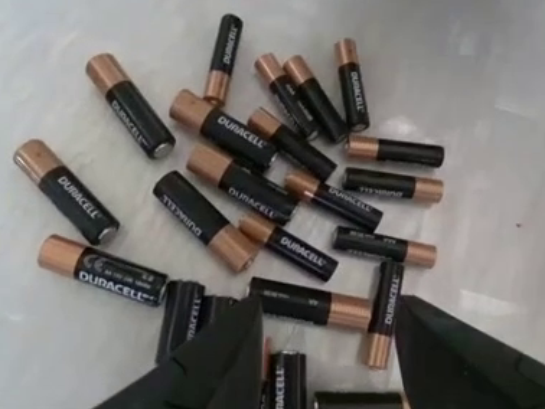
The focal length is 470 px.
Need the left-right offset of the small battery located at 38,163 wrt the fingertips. left by 11 centimetres
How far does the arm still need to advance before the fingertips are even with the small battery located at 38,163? 8 centimetres
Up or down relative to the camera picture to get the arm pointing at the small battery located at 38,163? up
